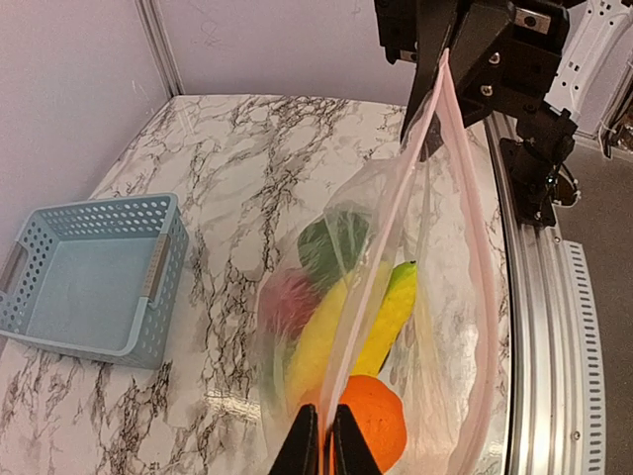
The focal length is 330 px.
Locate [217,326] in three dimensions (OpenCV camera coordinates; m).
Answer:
(-0.124, 0.096, 0.372)

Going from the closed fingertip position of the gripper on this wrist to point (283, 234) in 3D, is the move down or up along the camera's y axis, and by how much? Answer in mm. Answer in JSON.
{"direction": "up", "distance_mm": 66}

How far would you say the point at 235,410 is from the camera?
31.5cm

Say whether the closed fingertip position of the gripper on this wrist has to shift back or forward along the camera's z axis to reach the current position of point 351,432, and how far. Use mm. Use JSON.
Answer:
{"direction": "back", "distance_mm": 20}

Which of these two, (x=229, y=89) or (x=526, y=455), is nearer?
(x=526, y=455)

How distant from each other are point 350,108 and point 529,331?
0.50m

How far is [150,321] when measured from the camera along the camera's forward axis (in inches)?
12.69

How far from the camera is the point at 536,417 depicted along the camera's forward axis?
282 millimetres

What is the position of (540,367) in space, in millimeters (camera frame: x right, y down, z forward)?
(253, 144, 314)

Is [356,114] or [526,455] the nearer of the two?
[526,455]

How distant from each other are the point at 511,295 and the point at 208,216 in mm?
431

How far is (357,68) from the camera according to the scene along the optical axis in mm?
605

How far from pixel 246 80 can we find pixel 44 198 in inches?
19.32

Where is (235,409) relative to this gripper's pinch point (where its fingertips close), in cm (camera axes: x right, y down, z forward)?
(-9.3, 12.1, 22.3)

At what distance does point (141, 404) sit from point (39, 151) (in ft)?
1.44

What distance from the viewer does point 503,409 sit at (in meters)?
0.29

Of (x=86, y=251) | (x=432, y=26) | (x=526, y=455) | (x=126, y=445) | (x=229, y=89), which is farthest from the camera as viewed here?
(x=229, y=89)

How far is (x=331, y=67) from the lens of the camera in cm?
61.7

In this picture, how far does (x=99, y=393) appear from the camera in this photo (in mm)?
320

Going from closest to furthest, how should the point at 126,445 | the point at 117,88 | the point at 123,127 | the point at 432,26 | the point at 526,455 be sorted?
the point at 432,26
the point at 526,455
the point at 126,445
the point at 117,88
the point at 123,127

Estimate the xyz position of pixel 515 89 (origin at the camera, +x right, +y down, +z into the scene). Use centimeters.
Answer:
(10.3, -8.3, 14.5)

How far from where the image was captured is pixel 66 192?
0.48 m

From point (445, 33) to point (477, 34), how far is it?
0.045ft

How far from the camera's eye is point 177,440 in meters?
0.29

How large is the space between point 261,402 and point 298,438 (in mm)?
276

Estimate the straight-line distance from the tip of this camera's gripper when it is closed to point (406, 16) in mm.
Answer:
182

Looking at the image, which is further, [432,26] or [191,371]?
[191,371]
